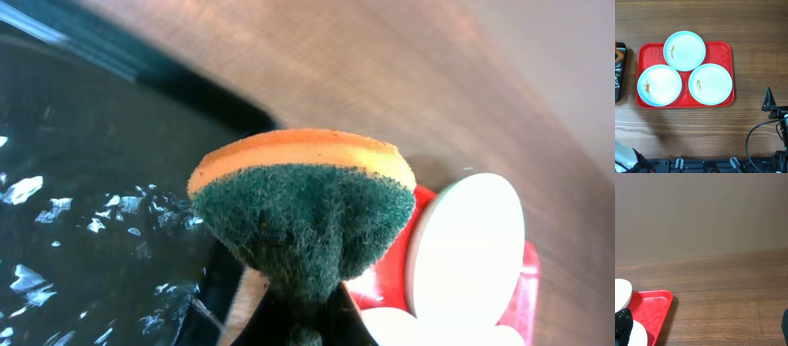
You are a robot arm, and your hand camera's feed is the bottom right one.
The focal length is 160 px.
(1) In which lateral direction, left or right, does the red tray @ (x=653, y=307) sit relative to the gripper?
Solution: left
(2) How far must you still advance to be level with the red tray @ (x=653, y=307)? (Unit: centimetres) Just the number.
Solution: 23.6
